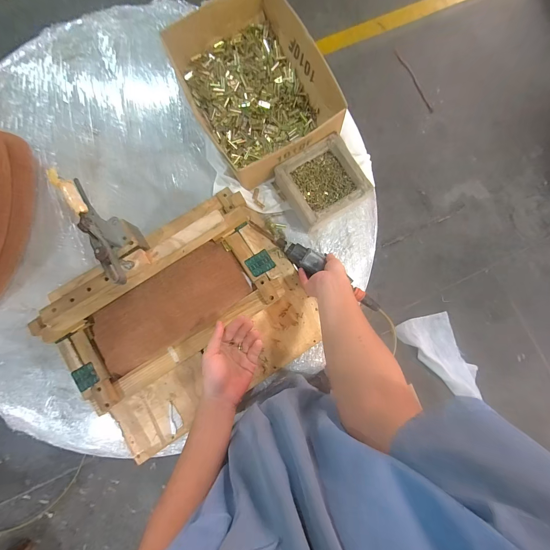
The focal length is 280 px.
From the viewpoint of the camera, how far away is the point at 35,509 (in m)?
1.397

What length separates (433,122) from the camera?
1558 millimetres

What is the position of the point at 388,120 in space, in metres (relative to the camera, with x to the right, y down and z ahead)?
(0.597, -0.810, 1.451)

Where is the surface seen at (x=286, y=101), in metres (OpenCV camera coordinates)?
(0.028, -0.436, 0.692)

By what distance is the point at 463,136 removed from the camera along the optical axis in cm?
155.6

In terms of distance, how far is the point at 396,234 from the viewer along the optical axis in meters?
1.486

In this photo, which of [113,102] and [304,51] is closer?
[304,51]

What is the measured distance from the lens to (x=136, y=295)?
0.579 m

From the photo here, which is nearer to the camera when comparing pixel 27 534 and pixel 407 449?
pixel 407 449

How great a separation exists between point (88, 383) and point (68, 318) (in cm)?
15.6

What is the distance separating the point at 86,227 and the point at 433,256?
148.2cm

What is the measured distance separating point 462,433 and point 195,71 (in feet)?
2.831

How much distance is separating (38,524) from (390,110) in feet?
9.083

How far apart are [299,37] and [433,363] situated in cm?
143.8

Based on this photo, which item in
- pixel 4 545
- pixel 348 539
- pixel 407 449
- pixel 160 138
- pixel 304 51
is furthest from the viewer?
pixel 4 545

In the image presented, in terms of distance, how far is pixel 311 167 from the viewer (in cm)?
65.5

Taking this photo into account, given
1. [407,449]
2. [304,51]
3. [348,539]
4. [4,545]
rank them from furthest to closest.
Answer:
1. [4,545]
2. [304,51]
3. [407,449]
4. [348,539]

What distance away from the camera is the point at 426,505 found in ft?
0.581

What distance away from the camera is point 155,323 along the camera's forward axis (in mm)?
587

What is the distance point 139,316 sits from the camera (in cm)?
58.4

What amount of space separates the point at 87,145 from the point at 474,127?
6.130 feet

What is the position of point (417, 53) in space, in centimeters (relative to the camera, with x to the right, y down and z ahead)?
(75.9, -118.1, 146.9)

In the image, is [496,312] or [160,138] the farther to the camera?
[496,312]
